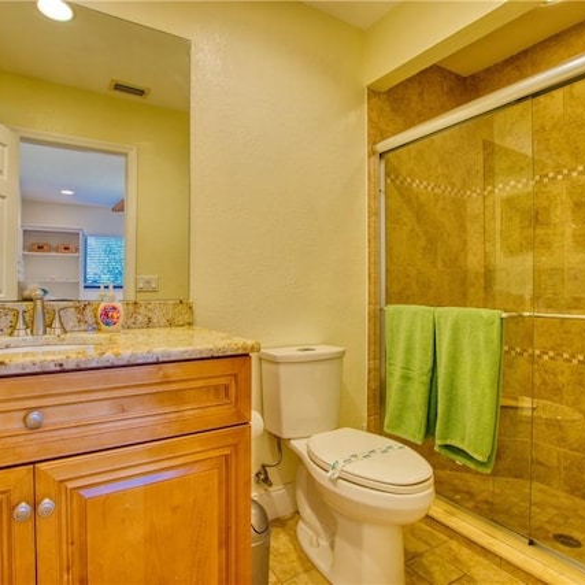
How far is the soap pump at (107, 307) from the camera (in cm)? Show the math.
Opposite edges: (109, 283), (109, 331)
Physical size ≈ 16.3 cm
Size in pixels = 331 - 283 = 48 px
Focal length ≈ 380 px
Distance from the camera = focal length * physical size / size in pixels = 380 * 16.3 / 48 = 129.0 cm
